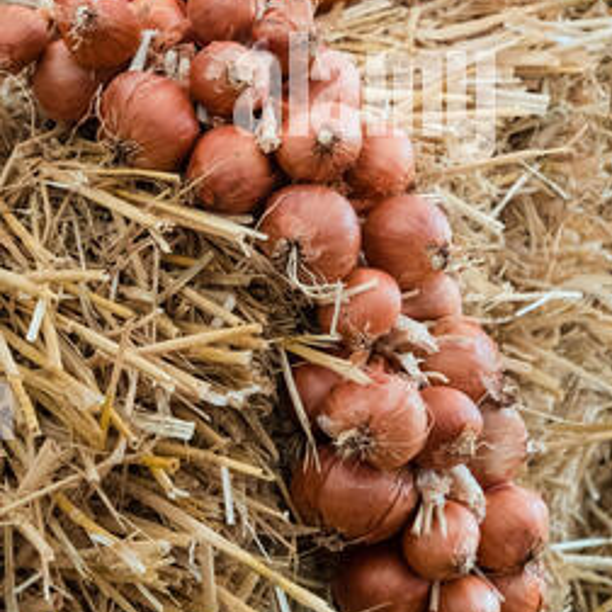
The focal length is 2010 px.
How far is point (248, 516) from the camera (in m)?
0.815
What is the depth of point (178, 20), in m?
0.874
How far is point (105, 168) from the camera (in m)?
0.830
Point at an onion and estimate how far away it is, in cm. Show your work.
Position in the image: (353, 496)
Edge pixels: (292, 482), (414, 511)
Size in the image = sqrt((414 - 292)**2 + (511 - 482)**2) = 125 px
True size ~ 5.0 cm
Depth = focal length * true size / size in the image = 2010 * 5.0 / 125 = 80.4 cm
